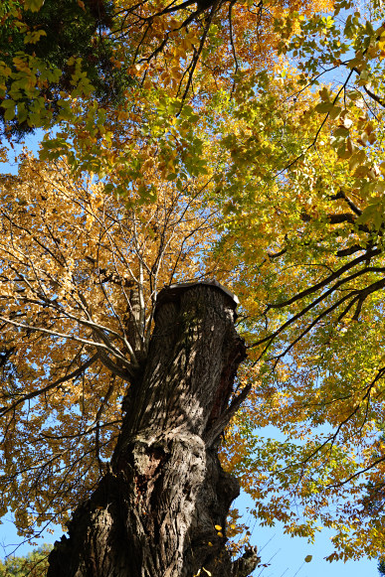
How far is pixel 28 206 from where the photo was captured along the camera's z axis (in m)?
7.51

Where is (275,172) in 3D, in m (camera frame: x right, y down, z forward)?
(1.25, -1.76, 6.99)

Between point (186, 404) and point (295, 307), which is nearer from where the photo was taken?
point (186, 404)

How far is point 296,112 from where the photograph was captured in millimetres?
9572

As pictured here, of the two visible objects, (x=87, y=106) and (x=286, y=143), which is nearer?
(x=87, y=106)

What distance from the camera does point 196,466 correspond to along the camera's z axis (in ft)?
12.3

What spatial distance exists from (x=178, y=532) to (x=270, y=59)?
10463 mm

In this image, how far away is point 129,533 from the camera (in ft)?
10.9

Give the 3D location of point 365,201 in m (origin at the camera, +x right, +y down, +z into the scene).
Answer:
(2.51, -1.27, 6.68)

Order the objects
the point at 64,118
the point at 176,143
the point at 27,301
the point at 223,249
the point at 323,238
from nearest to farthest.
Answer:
1. the point at 64,118
2. the point at 176,143
3. the point at 27,301
4. the point at 323,238
5. the point at 223,249

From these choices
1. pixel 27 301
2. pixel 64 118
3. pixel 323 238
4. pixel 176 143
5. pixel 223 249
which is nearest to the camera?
pixel 64 118

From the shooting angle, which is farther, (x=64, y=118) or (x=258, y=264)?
(x=258, y=264)

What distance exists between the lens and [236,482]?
4176 mm

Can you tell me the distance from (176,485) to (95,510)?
648 mm

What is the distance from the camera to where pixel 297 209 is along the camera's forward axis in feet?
22.4

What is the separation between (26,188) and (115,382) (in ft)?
11.8

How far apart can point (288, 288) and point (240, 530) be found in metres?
3.94

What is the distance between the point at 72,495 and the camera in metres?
8.05

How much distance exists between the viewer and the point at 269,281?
25.2ft

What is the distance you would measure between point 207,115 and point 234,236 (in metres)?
3.55

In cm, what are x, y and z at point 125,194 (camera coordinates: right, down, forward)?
(-65, -93, 457)

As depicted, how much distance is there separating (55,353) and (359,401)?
5.33 m

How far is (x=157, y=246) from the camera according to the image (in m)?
8.32
